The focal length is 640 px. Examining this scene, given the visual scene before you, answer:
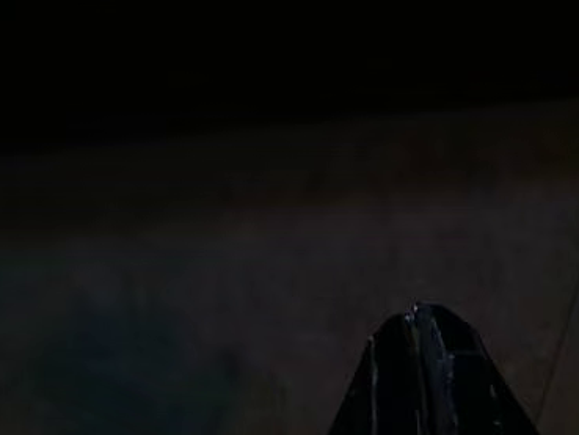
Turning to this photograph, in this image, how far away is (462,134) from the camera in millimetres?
252

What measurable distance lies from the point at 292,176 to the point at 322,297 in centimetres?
7.4

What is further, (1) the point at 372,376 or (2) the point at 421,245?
(2) the point at 421,245

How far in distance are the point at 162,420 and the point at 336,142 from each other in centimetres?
19.7

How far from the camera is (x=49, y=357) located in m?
0.315

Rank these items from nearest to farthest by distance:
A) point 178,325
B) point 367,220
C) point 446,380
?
point 446,380, point 367,220, point 178,325

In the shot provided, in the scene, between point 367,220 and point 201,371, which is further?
point 201,371

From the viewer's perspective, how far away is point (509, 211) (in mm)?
281

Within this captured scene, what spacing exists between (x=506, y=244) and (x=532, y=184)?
36 mm

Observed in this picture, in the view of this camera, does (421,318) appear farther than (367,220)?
No

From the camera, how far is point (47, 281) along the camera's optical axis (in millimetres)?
283

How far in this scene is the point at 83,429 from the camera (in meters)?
0.353

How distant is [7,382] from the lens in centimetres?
32.3

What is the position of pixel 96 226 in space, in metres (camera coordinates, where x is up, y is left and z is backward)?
(-0.004, 0.078, -0.266)

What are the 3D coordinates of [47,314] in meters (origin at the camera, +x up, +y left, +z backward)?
(-0.044, 0.108, -0.296)

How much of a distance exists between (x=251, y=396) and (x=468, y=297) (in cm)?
13.1

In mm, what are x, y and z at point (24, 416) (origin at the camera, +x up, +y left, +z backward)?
(-104, 137, -341)

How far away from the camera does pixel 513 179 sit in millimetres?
269

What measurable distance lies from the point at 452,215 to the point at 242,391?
152mm

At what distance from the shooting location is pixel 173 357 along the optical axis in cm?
32.3

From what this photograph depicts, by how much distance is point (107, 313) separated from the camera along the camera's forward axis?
0.299 meters

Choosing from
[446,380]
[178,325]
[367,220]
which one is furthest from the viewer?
[178,325]

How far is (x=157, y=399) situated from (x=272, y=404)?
62 mm
